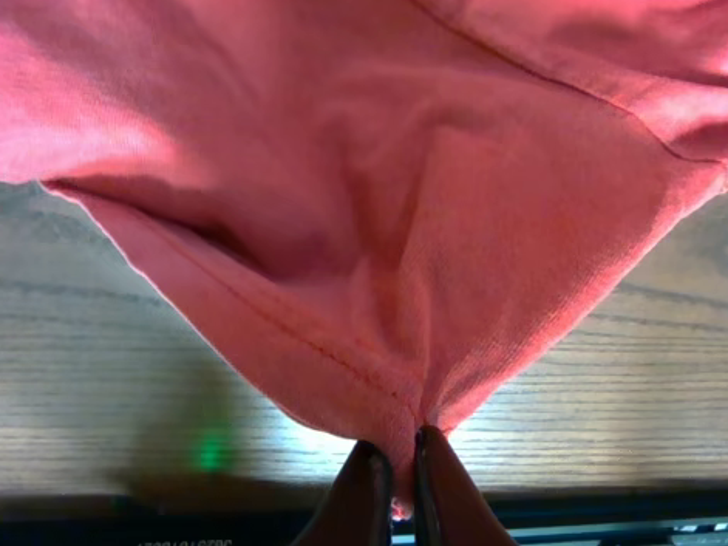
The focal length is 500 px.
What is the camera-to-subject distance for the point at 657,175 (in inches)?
6.94

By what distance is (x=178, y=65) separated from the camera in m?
0.16

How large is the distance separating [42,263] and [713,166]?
0.26 m

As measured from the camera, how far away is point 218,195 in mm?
172

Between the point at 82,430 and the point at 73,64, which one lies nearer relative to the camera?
the point at 73,64

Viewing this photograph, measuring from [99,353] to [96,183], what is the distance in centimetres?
8.6

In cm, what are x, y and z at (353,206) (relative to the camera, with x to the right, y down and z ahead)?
(-0.4, -2.4, 18.3)

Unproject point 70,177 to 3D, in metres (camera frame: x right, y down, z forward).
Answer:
(-0.096, -0.031, 0.171)

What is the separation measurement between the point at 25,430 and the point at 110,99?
0.17 metres

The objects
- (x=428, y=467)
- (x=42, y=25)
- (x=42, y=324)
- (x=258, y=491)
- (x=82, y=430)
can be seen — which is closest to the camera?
(x=428, y=467)

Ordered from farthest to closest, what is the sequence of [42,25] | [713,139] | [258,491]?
[258,491] > [713,139] > [42,25]

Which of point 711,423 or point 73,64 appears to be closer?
point 73,64

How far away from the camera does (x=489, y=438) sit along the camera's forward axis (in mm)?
260

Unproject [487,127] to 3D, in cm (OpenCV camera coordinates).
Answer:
(4.4, -5.1, 17.5)

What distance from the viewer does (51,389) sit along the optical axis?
0.751 feet

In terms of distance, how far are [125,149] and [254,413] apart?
0.13 metres

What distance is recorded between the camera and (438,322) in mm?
171

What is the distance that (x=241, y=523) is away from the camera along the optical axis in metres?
0.26

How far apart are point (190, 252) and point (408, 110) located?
0.288 ft

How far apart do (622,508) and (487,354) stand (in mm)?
189

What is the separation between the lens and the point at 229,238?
0.578 feet

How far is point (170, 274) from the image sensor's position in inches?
6.52

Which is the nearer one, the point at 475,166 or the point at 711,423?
the point at 475,166
